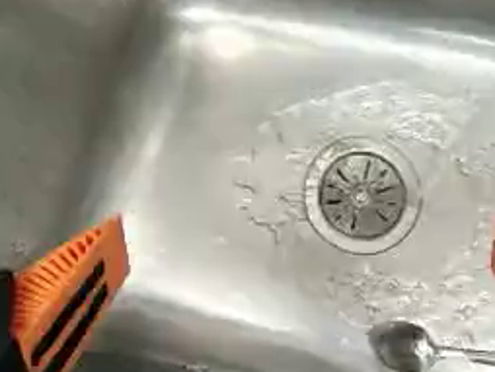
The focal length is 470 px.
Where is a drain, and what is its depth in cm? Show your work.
Location: (359, 184)
Edges: (362, 139), (362, 252)
Apparent span = 252 - 139 = 113 px
True span ~ 10.9 cm
Distance = focal length * true span / apparent span = 470 * 10.9 / 113 = 45.3 cm
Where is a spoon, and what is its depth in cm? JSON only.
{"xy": [408, 349], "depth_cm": 41.3}
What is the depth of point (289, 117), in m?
0.47
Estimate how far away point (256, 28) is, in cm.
48.5
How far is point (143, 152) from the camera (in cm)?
45.9
